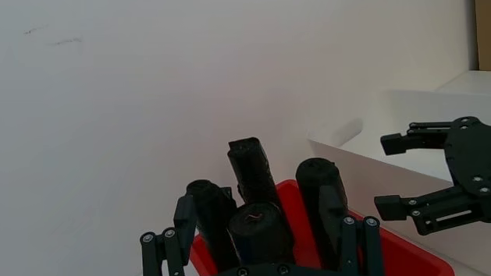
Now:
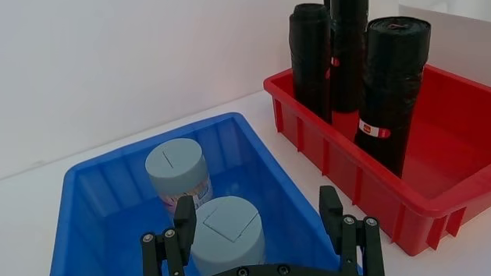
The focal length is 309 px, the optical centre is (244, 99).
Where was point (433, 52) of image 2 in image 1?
[348, 182]
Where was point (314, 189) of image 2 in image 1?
out of view
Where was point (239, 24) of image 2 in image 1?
[167, 185]
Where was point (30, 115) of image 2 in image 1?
out of view
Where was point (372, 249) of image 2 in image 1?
on the gripper
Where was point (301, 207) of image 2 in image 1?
out of view
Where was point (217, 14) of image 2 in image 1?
[143, 182]
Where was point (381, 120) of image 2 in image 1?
out of view
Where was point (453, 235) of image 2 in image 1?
out of view
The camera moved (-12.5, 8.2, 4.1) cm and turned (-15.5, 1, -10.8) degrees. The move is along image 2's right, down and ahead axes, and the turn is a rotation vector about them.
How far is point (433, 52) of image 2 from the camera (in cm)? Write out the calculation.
In image 1: (348, 182)
Lens distortion: small
Without the rotation = (348, 182) rotated by (15.5, -1, 10.8) degrees = (329, 113)
Disparity in x = 329 − 433 = -104 px
Pixels from centre = 329 − 244 = 85 px
Depth = (focal length × move right − pixels from centre × move ahead) ÷ disparity = (309 × (-12.5) − 85 × 4.1) ÷ (-104) = (-3862.5 − 348.5) ÷ (-104) = -4211 ÷ (-104) = 40.5 cm
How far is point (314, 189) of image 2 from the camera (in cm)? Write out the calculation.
In image 1: out of view, so can't triangulate
Estimated depth ≈ 31.9 cm
